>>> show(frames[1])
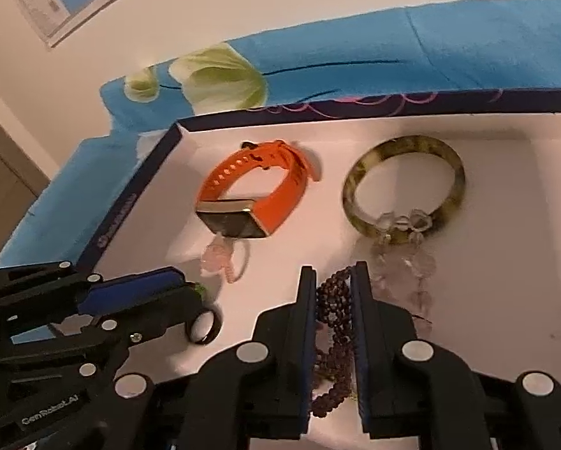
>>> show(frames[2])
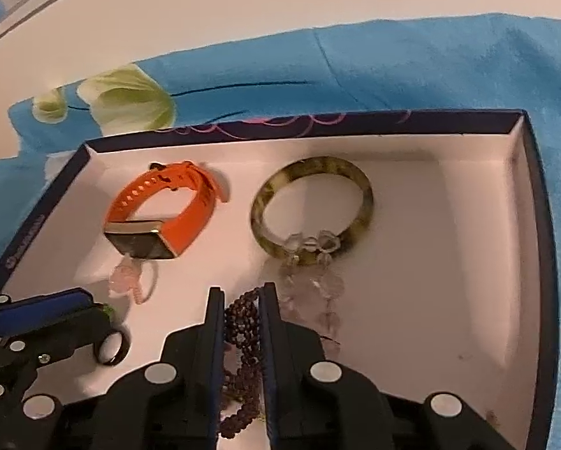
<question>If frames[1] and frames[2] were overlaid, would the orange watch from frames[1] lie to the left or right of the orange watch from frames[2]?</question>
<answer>Right.</answer>
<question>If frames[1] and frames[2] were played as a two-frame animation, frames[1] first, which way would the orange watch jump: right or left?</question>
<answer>Left.</answer>
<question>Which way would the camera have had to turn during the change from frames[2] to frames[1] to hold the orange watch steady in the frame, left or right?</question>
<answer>Right.</answer>
